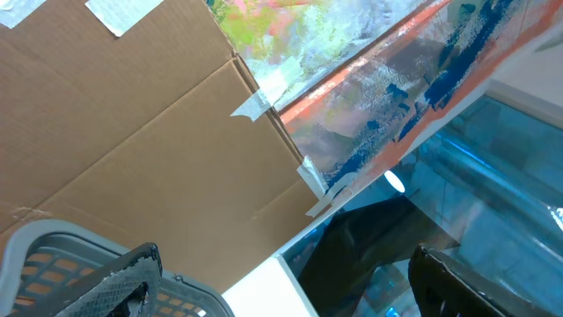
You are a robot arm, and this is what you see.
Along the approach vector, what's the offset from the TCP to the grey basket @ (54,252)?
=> Something like 8 inches.
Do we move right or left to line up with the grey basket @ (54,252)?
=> Left, that's it.
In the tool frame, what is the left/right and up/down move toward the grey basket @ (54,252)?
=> It's 11 inches left and 8 inches down.
